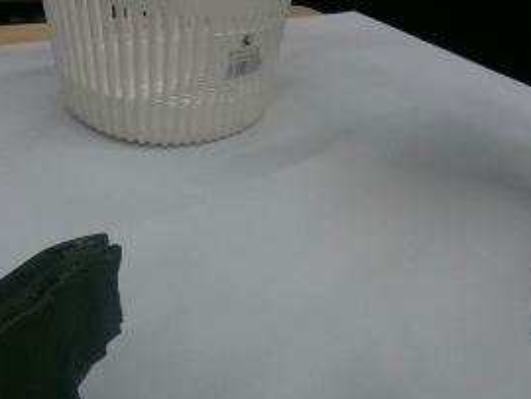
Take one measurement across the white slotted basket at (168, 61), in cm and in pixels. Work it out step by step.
True size ≈ 13.8 cm
Edge pixels: (58, 72), (274, 72)
Size in pixels = 274 - 58 = 216 px
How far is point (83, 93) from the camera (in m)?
0.257
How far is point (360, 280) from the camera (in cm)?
22.2
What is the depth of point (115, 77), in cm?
24.2
